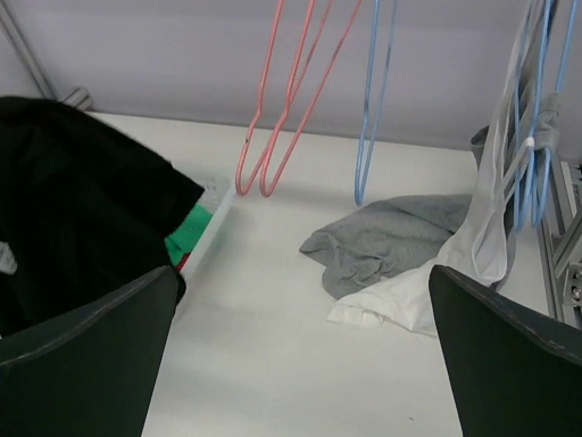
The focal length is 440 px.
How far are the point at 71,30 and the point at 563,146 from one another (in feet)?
3.33

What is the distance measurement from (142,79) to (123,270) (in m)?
0.76

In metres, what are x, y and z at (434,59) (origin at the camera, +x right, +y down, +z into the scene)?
(0.250, -0.275, 0.763)

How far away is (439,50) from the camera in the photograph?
75.0 cm

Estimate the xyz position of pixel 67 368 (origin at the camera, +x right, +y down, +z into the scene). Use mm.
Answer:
(-43, 29, 85)

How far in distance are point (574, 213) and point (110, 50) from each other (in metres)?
0.95

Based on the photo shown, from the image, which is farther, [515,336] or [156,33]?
[156,33]

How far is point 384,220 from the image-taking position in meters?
0.70

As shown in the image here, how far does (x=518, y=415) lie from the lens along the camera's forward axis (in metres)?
0.09

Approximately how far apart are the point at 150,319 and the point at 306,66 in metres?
0.77

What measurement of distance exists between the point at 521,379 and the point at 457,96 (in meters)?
0.80

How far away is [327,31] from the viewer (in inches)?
30.85

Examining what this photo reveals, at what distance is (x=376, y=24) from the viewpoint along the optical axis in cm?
74.1

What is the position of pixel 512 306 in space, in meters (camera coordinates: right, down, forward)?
(0.053, 0.021, 0.103)

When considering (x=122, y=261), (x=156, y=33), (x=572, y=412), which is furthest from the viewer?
(x=156, y=33)

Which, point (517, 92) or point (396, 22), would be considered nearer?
point (517, 92)

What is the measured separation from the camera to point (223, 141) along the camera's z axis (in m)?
0.93

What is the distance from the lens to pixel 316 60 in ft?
2.73

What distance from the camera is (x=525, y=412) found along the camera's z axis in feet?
0.28

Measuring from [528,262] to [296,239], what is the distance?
1.160ft

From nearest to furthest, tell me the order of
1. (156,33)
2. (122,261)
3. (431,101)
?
(122,261), (431,101), (156,33)

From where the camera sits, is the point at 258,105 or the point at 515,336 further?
the point at 258,105

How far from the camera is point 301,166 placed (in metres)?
0.85
